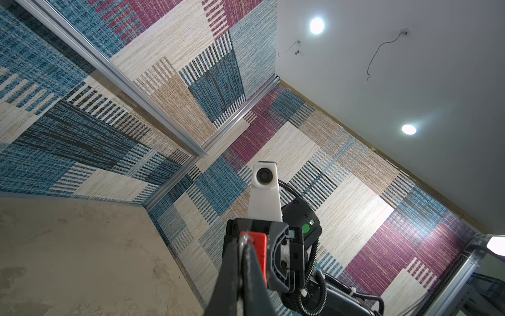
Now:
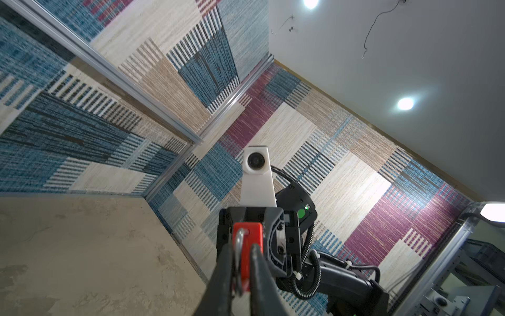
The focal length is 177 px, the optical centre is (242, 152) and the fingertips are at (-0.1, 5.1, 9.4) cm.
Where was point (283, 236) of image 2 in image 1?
[287, 252]
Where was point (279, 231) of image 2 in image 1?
[283, 246]
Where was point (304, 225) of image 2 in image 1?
[309, 240]
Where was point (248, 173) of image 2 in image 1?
[257, 187]
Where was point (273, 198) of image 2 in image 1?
[279, 213]
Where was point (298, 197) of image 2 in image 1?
[302, 212]
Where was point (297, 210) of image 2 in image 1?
[302, 225]
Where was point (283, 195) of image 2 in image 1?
[288, 209]
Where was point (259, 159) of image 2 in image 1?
[268, 174]
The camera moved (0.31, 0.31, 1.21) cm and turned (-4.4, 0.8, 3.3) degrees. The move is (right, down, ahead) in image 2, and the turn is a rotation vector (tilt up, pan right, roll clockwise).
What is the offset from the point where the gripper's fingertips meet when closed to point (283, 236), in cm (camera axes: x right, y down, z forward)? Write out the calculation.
Match in image 1: (287, 252)
Lens distortion: small
Without the rotation = (287, 252) rotated by (4.4, -0.8, -3.3) degrees = (288, 232)
Disparity in x = 288 - 283 = 5 px, too small to triangulate
Depth ~ 20.4 cm
Right of the camera ~ 4.7 cm
Down from the camera ~ 9.1 cm
From the fingertips = (right, down, depth) - fingertips = (4.7, 9.1, 20.4) - (-0.1, 5.1, 9.4) = (4.8, 4.0, 11.0) cm
Is that point where the fingertips would close? no
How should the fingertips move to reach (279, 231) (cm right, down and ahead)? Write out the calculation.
Match in image 1: (283, 246)
Lens distortion: small
Without the rotation = (283, 246) rotated by (4.4, -0.8, -3.3) degrees = (284, 227)
Disparity in x = 284 - 279 = 5 px, too small to triangulate
Depth ~ 20.3 cm
Right of the camera ~ 4.3 cm
Down from the camera ~ 8.5 cm
From the fingertips = (right, down, depth) - fingertips = (4.3, 8.5, 20.3) - (-0.1, 5.1, 9.4) = (4.4, 3.4, 10.9) cm
Is that point where the fingertips would close? no
